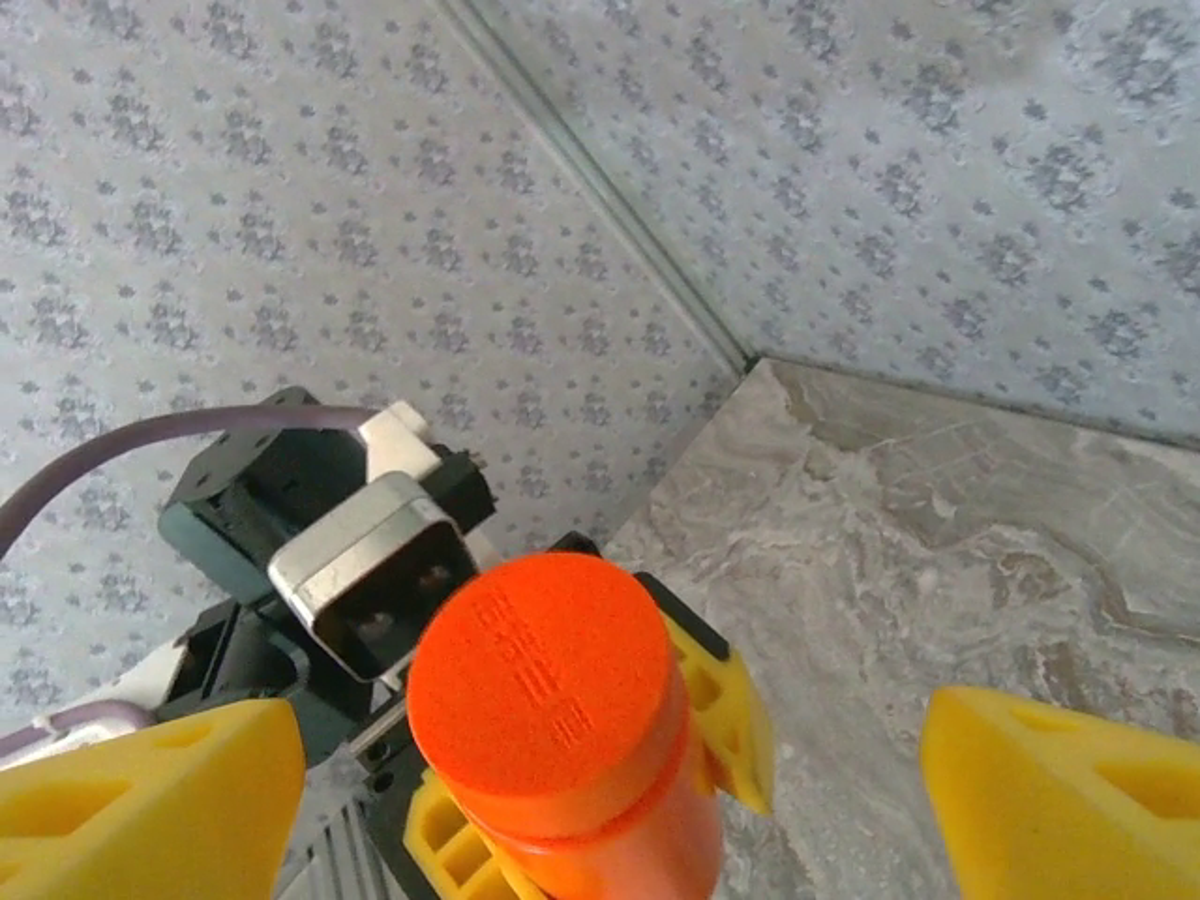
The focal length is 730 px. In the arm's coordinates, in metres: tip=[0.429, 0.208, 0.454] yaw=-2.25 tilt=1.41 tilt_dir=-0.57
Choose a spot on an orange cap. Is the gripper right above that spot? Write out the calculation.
Orange cap: pixel (539, 675)
Going straight down, the gripper lands: below the picture
Gap right in the picture ≈ -0.025 m
Gap up in the picture ≈ 0.028 m
Picture right, in the arm's axes = (cos(yaw), sin(yaw)) = (cos(-2.25), sin(-2.25)) = (-0.628, -0.778)
Picture up, in the arm's axes = (-sin(yaw), cos(yaw)) = (0.778, -0.628)
Move = gap right × picture right + gap up × picture up = -0.025 × (-0.628, -0.778) + 0.028 × (0.778, -0.628) = (0.037, 0.002) m
New position = tip + move = (0.429, 0.208) + (0.037, 0.002) = (0.466, 0.210) m
Length of the move = √(0.037² + 0.002²) = 0.037 m
Lined up (within 0.02 m)? 0.037 ≥ 0.02, so no
